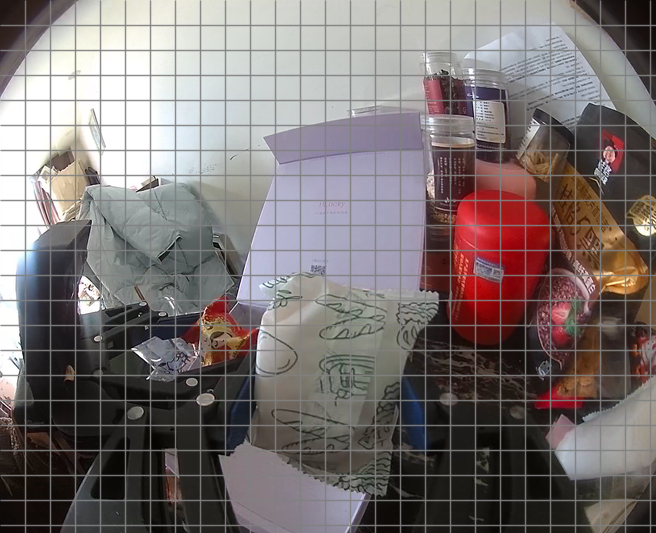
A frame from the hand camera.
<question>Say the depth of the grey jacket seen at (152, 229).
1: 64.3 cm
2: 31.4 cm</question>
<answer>1</answer>
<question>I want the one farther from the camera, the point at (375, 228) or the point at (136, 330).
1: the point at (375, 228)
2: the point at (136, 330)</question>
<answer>1</answer>
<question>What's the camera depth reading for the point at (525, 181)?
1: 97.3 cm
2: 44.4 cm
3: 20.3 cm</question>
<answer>3</answer>
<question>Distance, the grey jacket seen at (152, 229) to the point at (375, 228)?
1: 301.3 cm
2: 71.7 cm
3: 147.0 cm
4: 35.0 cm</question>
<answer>2</answer>
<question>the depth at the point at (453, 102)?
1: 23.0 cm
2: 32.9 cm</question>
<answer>1</answer>
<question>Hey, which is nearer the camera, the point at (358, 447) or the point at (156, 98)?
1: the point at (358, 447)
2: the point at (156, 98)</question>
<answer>1</answer>
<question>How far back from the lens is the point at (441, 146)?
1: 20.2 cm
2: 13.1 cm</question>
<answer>1</answer>
